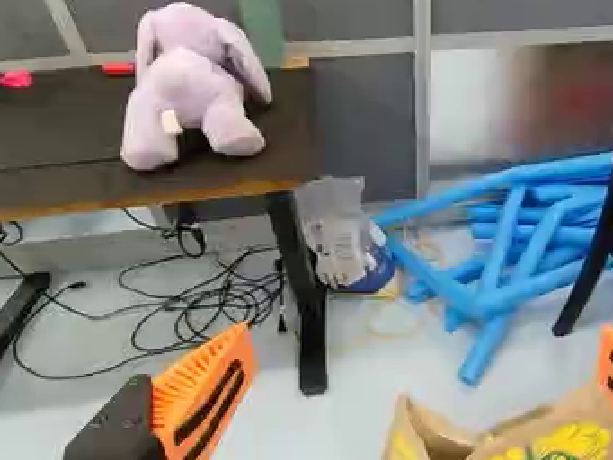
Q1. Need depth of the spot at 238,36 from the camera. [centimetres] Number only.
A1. 82.2

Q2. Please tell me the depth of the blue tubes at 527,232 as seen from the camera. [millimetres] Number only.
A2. 1222

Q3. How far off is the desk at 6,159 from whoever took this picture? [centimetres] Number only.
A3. 87.7

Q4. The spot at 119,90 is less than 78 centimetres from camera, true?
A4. no

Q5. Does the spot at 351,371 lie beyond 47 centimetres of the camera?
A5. yes

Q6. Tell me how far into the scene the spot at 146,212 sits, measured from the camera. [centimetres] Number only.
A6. 154.2

